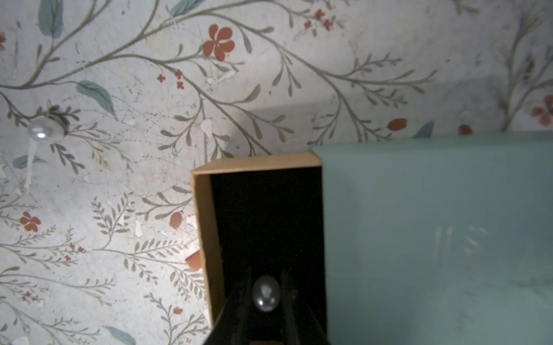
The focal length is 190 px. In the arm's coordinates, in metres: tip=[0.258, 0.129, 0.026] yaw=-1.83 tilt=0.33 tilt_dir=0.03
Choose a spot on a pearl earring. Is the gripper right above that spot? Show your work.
Pearl earring: at (265, 293)
Going straight down, the gripper lands at: (269, 279)
Error right in the image ≈ -0.001 m
Error up in the image ≈ 0.001 m
Image right, in the arm's axes = (cos(yaw), sin(yaw)) = (cos(-1.83), sin(-1.83)) = (-0.256, -0.967)
Image up, in the arm's axes = (-sin(yaw), cos(yaw)) = (0.967, -0.256)
Move = error right * image right + error up * image up = -0.001 * (-0.256, -0.967) + 0.001 * (0.967, -0.256) = (0.001, 0.001) m
Goal = tip + move = (0.258, 0.129) + (0.001, 0.001) = (0.259, 0.130) m
Length of the move = sqrt(0.001^2 + 0.001^2) = 0.001 m
Lined up (within 0.02 m)? 0.001 < 0.02, so yes
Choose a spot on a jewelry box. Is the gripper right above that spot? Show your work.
Jewelry box: at (433, 223)
Going straight down, the gripper lands at: (269, 279)
Error right in the image ≈ 0.058 m
Error up in the image ≈ 0.037 m
Image right, in the arm's axes = (cos(yaw), sin(yaw)) = (cos(-1.83), sin(-1.83)) = (-0.256, -0.967)
Image up, in the arm's axes = (-sin(yaw), cos(yaw)) = (0.967, -0.256)
Move = error right * image right + error up * image up = 0.058 * (-0.256, -0.967) + 0.037 * (0.967, -0.256) = (0.021, -0.066) m
Goal = tip + move = (0.258, 0.129) + (0.021, -0.066) = (0.279, 0.063) m
Length of the move = sqrt(0.021^2 + (-0.066)^2) = 0.069 m
Lined up (within 0.02 m)? 0.069 >= 0.02, so no
